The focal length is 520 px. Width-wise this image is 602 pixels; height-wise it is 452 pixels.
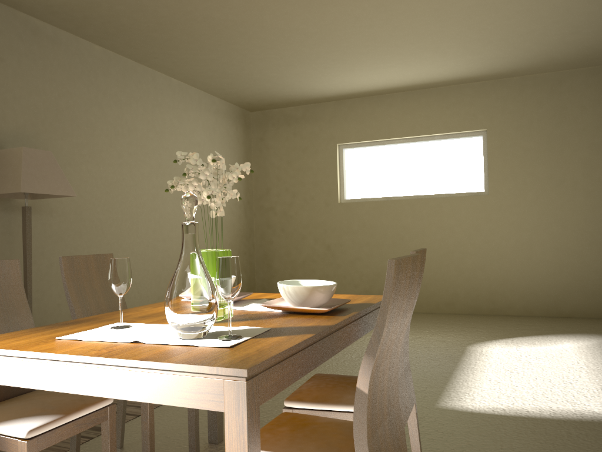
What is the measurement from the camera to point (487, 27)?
4.92 m

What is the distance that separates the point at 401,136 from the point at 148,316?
569 cm

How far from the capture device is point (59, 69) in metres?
4.66

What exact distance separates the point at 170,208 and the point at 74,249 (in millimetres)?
1489

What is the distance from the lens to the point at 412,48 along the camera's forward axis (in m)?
5.43

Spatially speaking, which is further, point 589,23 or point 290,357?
point 589,23

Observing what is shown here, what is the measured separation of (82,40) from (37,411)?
13.3ft

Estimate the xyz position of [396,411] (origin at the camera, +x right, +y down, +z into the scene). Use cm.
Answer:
(29, 57, 160)

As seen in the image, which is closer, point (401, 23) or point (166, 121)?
point (401, 23)

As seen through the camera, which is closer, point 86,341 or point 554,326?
point 86,341

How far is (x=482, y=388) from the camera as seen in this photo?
3588 mm

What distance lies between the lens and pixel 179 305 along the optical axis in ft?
4.78

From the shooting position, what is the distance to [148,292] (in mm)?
5660

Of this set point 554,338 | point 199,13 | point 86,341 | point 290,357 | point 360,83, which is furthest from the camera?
point 360,83

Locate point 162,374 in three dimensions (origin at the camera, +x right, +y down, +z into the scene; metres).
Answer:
(-0.33, 0.36, 1.25)

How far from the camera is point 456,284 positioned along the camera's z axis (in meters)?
6.80

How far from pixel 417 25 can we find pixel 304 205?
133 inches

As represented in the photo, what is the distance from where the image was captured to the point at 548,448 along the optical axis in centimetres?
257

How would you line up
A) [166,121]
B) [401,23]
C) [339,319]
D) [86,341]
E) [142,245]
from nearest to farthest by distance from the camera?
[86,341] < [339,319] < [401,23] < [142,245] < [166,121]

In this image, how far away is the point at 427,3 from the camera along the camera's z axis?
437 centimetres

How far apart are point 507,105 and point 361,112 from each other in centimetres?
191

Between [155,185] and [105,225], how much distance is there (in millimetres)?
902

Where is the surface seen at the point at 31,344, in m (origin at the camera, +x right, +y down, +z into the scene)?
(-0.78, 0.34, 1.51)
